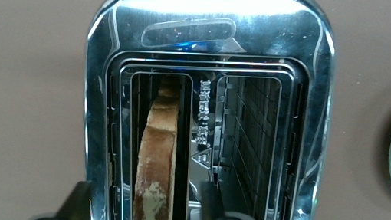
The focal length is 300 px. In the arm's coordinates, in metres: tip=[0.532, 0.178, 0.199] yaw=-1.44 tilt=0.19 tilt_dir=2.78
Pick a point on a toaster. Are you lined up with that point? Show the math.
Toaster: at (208, 10)
Where the gripper would land: (145, 195)
Gap right in the picture ≈ 0.034 m
Gap up in the picture ≈ 0.098 m
Picture right, in the arm's axes = (cos(yaw), sin(yaw)) = (cos(-1.44), sin(-1.44)) = (0.130, -0.991)
Picture up, in the arm's axes = (-sin(yaw), cos(yaw)) = (0.991, 0.130)
Move = gap right * picture right + gap up * picture up = 0.034 * (0.130, -0.991) + 0.098 * (0.991, 0.130) = (0.102, -0.021) m
Goal = tip + move = (0.532, 0.178) + (0.102, -0.021) = (0.634, 0.157) m
Distance to move = sqrt(0.102^2 + (-0.021)^2) = 0.104 m
Lined up (within 0.02 m)? 0.104 >= 0.02, so no
